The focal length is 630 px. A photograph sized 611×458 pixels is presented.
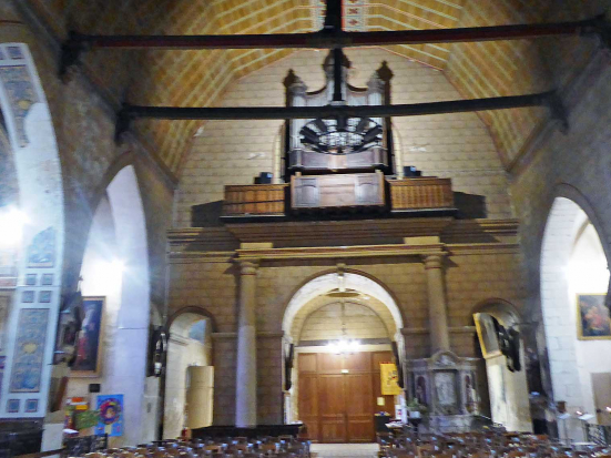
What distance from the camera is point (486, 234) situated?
17104 mm

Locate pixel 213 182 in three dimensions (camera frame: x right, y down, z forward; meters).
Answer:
(-2.63, -1.33, 18.18)

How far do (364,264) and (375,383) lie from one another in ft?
24.3

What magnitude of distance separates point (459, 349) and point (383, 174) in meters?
4.94

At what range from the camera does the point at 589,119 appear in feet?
38.5

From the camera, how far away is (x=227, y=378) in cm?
1658

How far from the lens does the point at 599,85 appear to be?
11223 millimetres

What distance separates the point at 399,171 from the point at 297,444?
870cm

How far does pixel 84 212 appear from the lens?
11532mm

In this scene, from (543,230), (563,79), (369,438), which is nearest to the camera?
(563,79)

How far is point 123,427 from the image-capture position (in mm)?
15032

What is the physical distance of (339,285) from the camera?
19480 millimetres

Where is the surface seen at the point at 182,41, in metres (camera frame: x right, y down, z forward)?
(-2.09, -3.19, 10.79)

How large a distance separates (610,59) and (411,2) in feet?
22.8

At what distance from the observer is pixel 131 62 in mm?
13186

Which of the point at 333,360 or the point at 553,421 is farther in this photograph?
the point at 333,360

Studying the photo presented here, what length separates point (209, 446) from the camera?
10903 mm

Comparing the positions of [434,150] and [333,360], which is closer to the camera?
[434,150]

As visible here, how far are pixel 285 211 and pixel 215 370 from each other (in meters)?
4.52

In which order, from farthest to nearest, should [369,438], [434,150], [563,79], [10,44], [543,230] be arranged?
[369,438] → [434,150] → [543,230] → [563,79] → [10,44]

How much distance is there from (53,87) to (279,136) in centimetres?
852

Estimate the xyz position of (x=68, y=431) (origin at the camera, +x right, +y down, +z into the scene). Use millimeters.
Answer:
(-4546, 3888, 12338)

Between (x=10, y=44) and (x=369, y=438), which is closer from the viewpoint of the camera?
(x=10, y=44)
